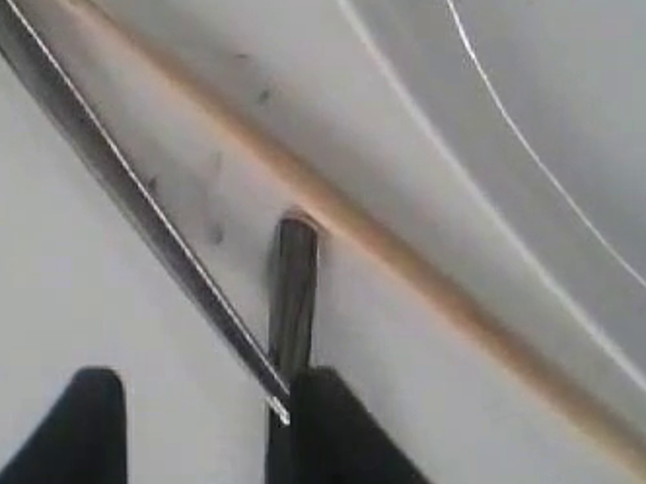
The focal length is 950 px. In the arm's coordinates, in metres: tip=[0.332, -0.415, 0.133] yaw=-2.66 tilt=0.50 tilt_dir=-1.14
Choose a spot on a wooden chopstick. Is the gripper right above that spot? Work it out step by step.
Wooden chopstick: pixel (320, 197)
Going straight down, the gripper lands at: (186, 384)
Gap right in the picture ≈ 0.030 m
Gap up in the picture ≈ 0.042 m
Picture right, in the arm's axes = (cos(yaw), sin(yaw)) = (cos(-2.66), sin(-2.66)) = (-0.886, -0.463)
Picture up, in the arm's axes = (-sin(yaw), cos(yaw)) = (0.463, -0.886)
Move = gap right · picture right + gap up · picture up = 0.030 · (-0.886, -0.463) + 0.042 · (0.463, -0.886) = (-0.007, -0.051) m
Goal = tip + move = (0.332, -0.415) + (-0.007, -0.051) = (0.325, -0.466) m
Length of the move = √((-0.007)² + (-0.051)²) = 0.051 m
Lined up (within 0.02 m)? 0.051 ≥ 0.02, so no
